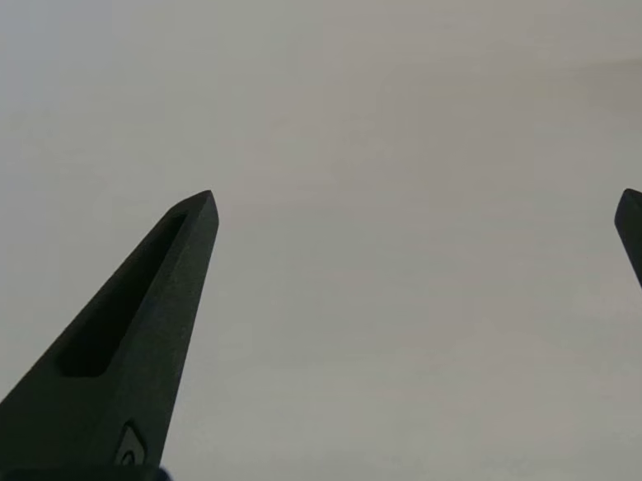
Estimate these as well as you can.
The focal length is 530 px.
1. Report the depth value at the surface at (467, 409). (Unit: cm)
It's roughly 19.4 centimeters from the lens.
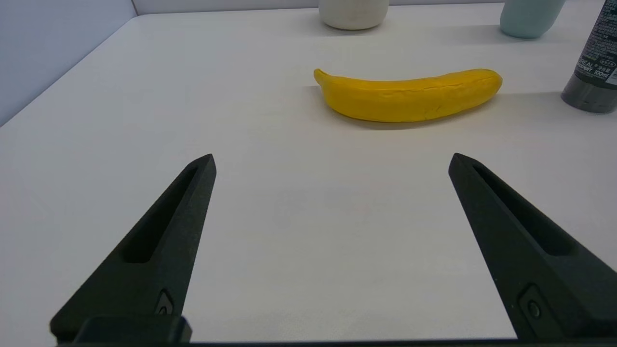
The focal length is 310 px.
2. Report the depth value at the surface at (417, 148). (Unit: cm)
It's roughly 27.0 centimeters from the lens.
